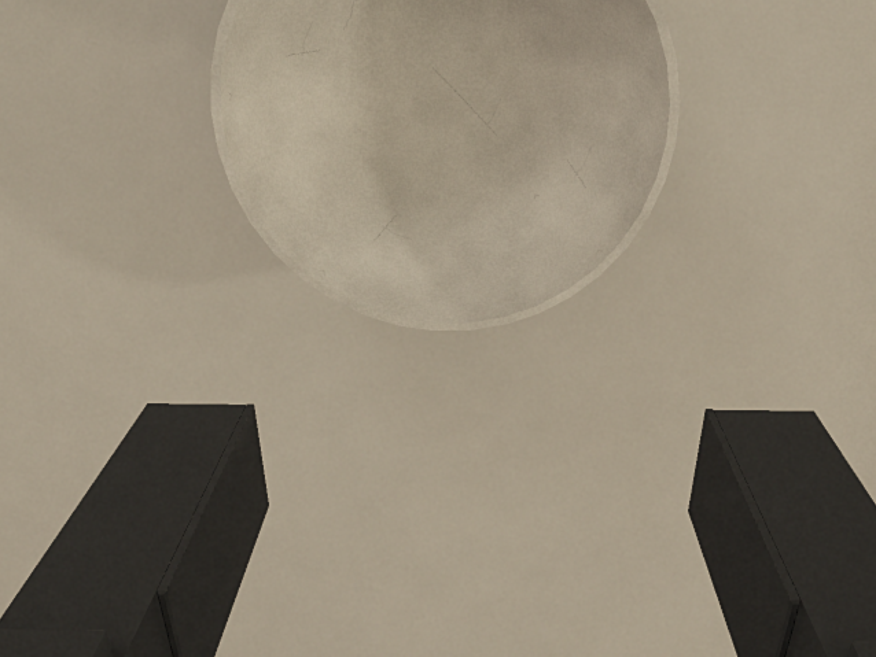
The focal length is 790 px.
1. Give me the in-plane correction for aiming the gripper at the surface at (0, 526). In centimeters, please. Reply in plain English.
23.7 cm to the left and 20.0 cm down.
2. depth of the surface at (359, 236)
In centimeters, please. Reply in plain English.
Estimated at 28.8 cm.
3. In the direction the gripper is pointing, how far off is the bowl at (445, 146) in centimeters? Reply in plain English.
About 19.7 cm.
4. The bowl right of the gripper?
No.
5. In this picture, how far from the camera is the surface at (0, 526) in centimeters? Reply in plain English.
39.1 cm from the camera.
